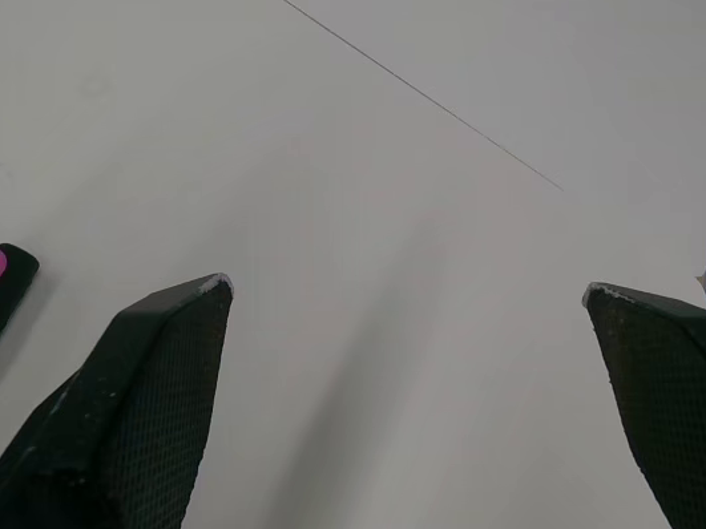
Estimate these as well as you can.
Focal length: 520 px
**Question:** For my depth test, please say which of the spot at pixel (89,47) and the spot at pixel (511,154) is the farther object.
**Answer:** the spot at pixel (511,154)

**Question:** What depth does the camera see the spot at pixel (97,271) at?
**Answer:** approximately 17.6 cm

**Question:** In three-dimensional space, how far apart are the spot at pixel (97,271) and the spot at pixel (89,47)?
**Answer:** approximately 9.6 cm

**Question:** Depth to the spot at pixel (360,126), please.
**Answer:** approximately 24.1 cm

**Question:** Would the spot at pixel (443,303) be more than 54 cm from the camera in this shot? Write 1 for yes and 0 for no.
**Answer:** 0

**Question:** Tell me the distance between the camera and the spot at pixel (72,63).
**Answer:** approximately 20.2 cm

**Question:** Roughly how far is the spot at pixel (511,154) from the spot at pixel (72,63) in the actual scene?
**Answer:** approximately 20.4 cm

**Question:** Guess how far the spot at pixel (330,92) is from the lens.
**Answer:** approximately 24.3 cm

